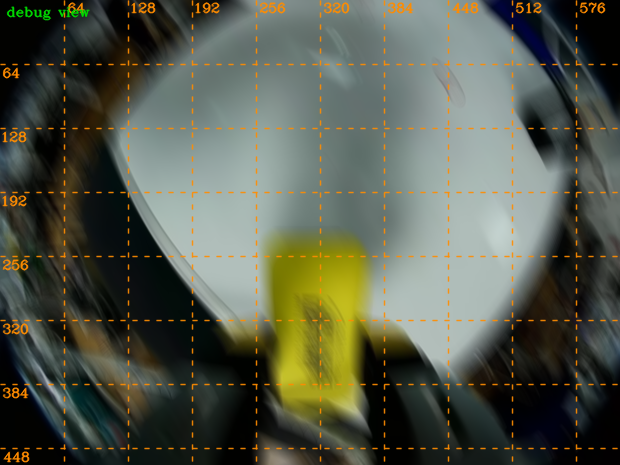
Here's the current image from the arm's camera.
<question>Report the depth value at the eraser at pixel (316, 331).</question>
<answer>Roughly 9.8 centimetres.</answer>
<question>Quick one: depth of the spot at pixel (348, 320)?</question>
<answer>Maybe 9.7 centimetres.</answer>
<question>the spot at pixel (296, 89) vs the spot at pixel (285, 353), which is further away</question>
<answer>Farther: the spot at pixel (296, 89)</answer>
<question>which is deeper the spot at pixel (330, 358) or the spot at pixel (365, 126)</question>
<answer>That would be the spot at pixel (365, 126).</answer>
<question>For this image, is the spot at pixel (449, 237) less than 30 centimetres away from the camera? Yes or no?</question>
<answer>Yes.</answer>
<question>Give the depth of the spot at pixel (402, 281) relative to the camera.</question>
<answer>Looks like 16.8 centimetres.</answer>
